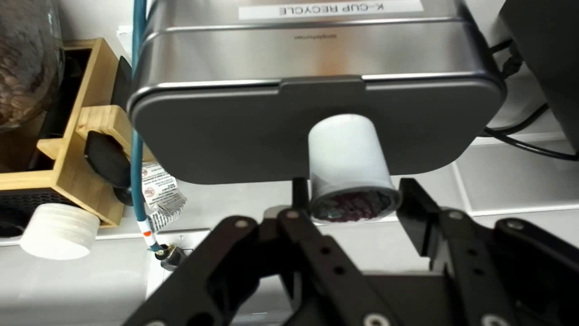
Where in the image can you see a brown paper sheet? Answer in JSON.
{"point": null}

is there a small white container here
Answer in JSON.
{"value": true}

